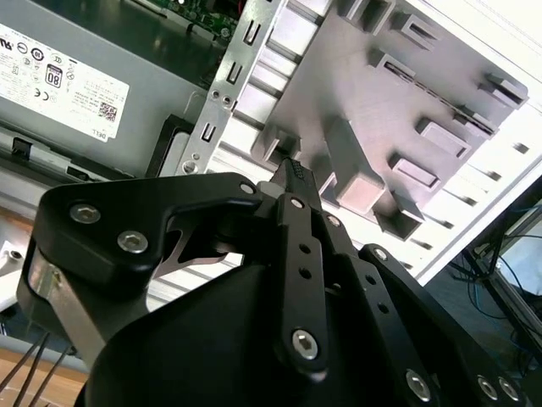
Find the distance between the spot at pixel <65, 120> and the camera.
20.9 cm
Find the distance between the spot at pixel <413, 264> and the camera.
46.5 cm
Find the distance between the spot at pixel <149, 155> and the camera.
21.9 cm
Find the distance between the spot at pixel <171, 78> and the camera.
19.4 cm
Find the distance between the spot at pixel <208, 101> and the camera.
18.7 cm
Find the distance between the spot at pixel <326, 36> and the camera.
31.6 cm
